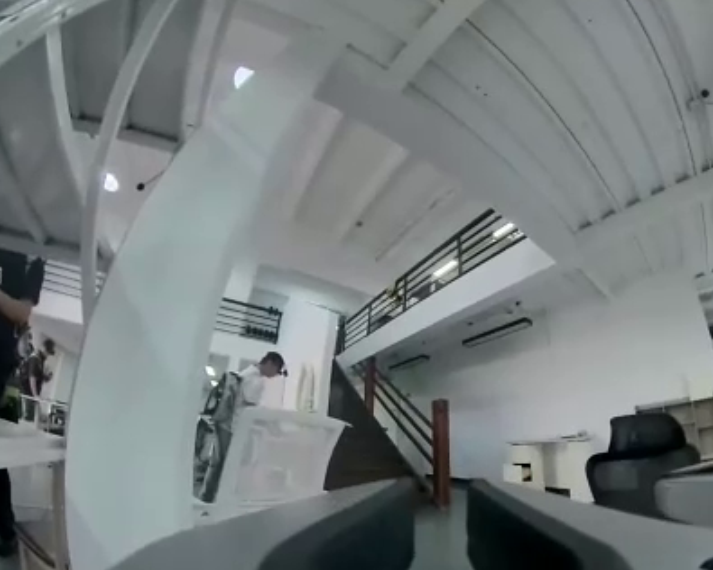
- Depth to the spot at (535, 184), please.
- roughly 184.8 centimeters
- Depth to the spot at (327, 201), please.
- roughly 514.0 centimeters
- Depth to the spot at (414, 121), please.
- roughly 150.8 centimeters
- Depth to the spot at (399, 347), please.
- roughly 475.3 centimeters
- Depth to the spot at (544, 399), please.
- roughly 269.0 centimeters
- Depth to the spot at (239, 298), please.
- roughly 639.2 centimeters
